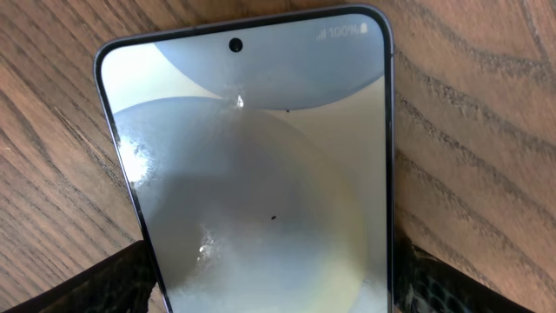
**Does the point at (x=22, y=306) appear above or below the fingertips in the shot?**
The point at (x=22, y=306) appears below the fingertips in the shot.

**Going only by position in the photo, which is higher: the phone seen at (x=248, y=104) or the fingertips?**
The phone seen at (x=248, y=104) is higher in the photo.

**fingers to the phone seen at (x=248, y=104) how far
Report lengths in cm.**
Something like 5.2 cm.

